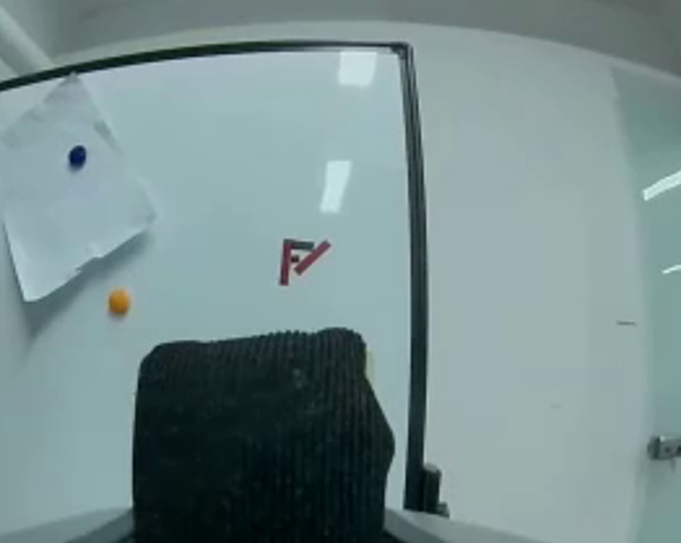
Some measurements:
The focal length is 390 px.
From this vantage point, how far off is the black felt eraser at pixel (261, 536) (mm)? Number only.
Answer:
72
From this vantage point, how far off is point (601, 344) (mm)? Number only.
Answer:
1236
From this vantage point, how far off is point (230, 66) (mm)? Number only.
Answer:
526
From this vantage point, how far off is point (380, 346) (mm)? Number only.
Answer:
462
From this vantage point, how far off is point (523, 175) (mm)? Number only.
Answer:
1335
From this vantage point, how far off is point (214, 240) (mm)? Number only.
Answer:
471
